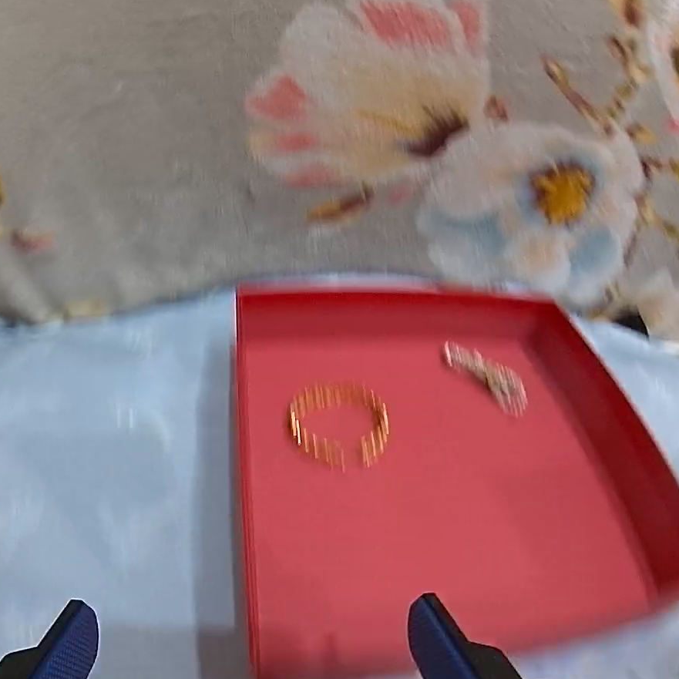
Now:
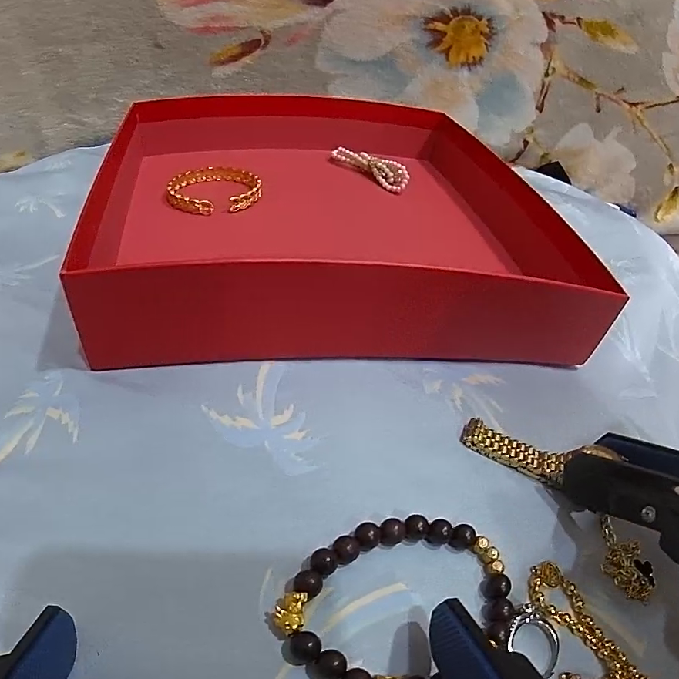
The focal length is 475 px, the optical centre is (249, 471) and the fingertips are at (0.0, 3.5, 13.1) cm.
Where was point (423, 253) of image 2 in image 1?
[551, 530]
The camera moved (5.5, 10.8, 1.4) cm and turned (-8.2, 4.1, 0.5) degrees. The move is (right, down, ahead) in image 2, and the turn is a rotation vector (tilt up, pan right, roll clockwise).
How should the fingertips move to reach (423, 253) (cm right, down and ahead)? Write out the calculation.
Match in image 1: (551, 530)
Lens distortion: too large to triangulate
Depth: about 23.5 cm
Right of the camera: about 9.9 cm
Down from the camera: about -12.3 cm
From the fingertips = (right, down, depth) - fingertips = (9.9, -12.3, 23.5) - (0.0, 3.5, 13.1) = (9.9, -15.8, 10.4) cm
Would closing now pinch that exact spot? no
